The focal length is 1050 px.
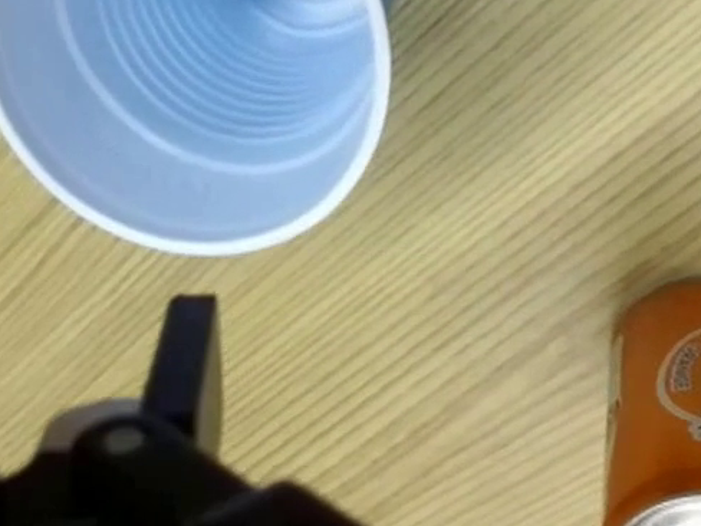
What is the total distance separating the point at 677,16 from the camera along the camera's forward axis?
300 millimetres

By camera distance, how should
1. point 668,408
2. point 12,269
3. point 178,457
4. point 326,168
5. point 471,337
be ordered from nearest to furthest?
point 178,457 < point 326,168 < point 668,408 < point 471,337 < point 12,269

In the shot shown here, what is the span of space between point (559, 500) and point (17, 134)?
23.6cm

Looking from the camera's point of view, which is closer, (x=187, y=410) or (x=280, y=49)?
(x=187, y=410)

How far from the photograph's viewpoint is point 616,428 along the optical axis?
0.949 ft

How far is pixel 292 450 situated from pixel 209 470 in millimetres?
291

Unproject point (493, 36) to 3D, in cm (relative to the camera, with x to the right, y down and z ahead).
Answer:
(4.3, -6.8, 31.6)

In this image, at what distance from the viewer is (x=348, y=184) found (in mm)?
213

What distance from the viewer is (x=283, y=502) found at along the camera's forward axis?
9.9 cm

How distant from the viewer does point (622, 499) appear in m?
0.262

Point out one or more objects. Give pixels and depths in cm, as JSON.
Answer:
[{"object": "blue cup", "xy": [183, 39], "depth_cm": 28.2}, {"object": "orange Fanta can", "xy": [690, 413], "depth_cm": 27.0}]

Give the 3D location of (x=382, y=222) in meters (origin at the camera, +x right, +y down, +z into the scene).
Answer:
(0.010, -0.014, 0.350)

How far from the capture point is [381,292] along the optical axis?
0.360 metres

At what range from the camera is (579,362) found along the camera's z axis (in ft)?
1.155

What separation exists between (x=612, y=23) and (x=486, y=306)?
0.329 ft

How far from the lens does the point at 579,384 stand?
356mm

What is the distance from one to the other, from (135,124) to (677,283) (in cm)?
17.6

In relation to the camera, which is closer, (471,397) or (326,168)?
(326,168)
